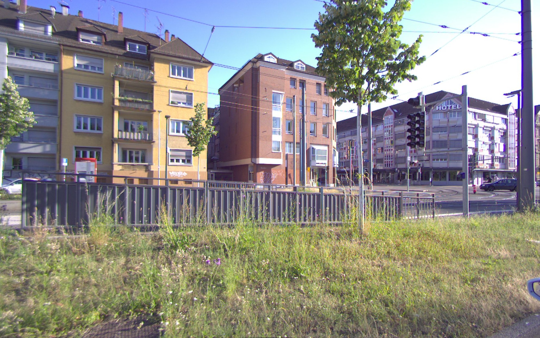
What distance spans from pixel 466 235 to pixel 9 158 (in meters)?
38.7

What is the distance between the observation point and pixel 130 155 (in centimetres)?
3285

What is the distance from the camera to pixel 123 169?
30.0 metres

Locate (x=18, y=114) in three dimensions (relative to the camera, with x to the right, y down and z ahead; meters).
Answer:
(-13.28, -2.85, 14.51)

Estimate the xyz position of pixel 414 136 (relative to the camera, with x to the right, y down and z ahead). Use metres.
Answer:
(5.61, -1.31, 10.90)

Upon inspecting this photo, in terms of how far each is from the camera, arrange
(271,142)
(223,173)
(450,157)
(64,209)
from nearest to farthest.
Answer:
(64,209) < (271,142) < (223,173) < (450,157)

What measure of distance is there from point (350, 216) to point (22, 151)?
119 feet

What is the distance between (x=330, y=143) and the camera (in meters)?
45.0

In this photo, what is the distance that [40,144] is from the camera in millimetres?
28828

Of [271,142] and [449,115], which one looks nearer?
[271,142]

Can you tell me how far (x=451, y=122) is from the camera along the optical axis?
200 ft

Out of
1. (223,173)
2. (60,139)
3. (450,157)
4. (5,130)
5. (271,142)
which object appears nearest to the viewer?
(5,130)

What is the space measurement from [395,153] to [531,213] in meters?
67.3

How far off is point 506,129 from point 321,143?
183 feet

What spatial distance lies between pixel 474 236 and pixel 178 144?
31017 mm

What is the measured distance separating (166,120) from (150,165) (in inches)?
207

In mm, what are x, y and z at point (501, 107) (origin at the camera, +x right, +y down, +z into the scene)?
(57270, -15315, 69135)

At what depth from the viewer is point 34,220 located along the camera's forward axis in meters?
3.99

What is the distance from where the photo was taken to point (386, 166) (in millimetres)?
73481

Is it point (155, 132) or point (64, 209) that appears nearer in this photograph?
point (64, 209)

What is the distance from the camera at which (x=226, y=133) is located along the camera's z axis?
47.7m

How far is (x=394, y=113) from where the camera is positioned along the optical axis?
7246cm
